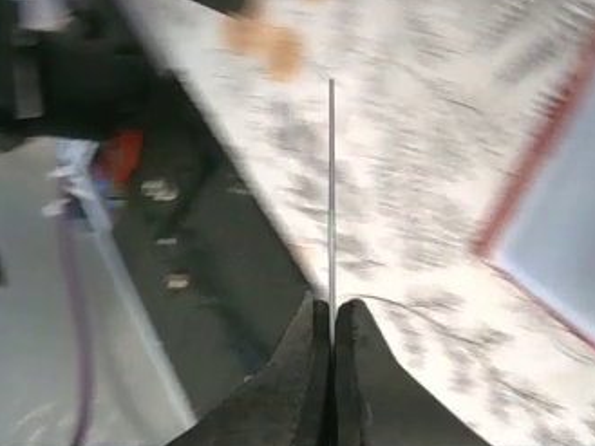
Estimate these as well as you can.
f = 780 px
point-to-point distance the surface at (295, 89)–the surface at (266, 221) (mm) = 69
distance from camera to the surface at (467, 259) (mm) = 313
the surface at (55, 176) to the surface at (393, 300) straight line (mm) = 323
